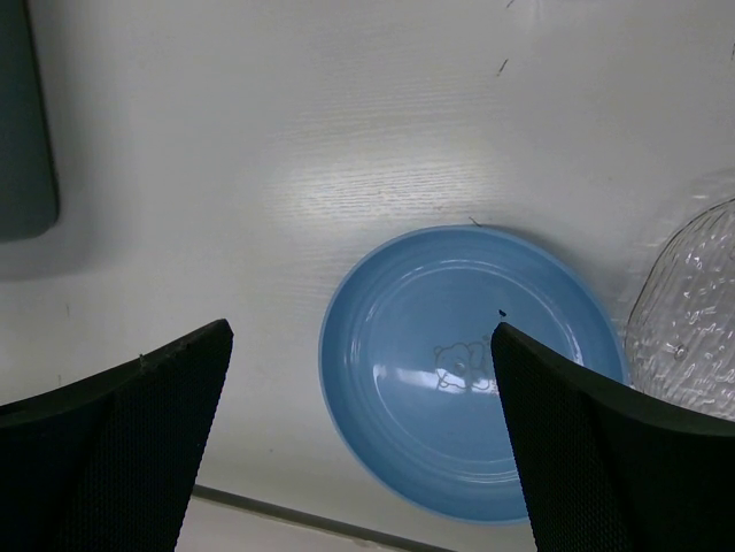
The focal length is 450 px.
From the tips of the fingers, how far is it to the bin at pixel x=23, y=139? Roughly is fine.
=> about 433 millimetres
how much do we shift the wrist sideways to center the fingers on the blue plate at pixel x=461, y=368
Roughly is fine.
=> 62 millimetres right
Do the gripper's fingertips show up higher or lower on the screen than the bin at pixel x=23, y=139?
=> lower
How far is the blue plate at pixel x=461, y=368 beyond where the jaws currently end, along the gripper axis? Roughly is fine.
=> about 68 millimetres
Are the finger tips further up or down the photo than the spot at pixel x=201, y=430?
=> up
